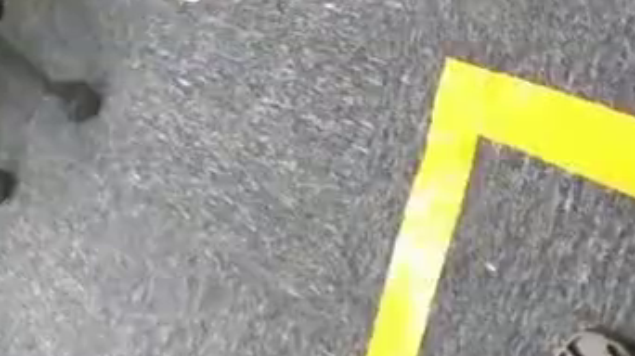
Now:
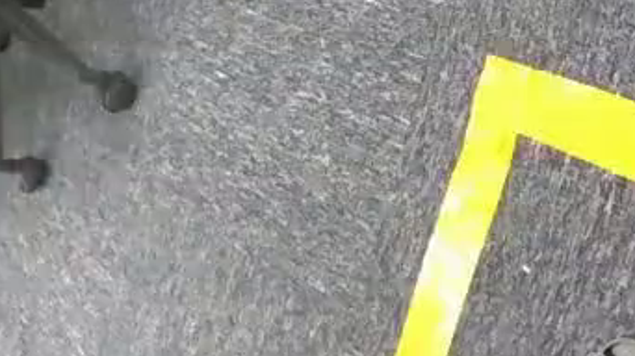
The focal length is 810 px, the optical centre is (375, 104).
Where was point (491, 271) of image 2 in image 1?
[457, 270]
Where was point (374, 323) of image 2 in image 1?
[344, 324]
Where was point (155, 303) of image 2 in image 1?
[127, 311]
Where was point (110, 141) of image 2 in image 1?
[75, 152]
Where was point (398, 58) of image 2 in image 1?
[359, 63]
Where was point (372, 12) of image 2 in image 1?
[332, 17]
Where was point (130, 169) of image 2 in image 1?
[98, 179]
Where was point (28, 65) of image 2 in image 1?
out of view
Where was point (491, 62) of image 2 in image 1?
[450, 65]
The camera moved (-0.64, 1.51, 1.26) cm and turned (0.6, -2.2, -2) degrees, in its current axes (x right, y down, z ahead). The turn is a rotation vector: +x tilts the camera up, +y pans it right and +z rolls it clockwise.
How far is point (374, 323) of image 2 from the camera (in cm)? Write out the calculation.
In image 1: (344, 324)
Lens distortion: small
With the camera's turn undone = (344, 324) rotated by (-0.6, 2.2, 2) degrees = (367, 332)
Shift in y = 332 - 323 = 9 px, too small to triangulate
Estimated depth ≈ 92.4 cm
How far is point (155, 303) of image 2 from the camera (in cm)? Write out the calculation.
In image 1: (127, 311)
Lens distortion: small
With the camera's turn undone = (127, 311) rotated by (-0.6, 2.2, 2) degrees = (153, 310)
Shift in y = 310 - 303 = 7 px, too small to triangulate
Estimated depth ≈ 129.4 cm
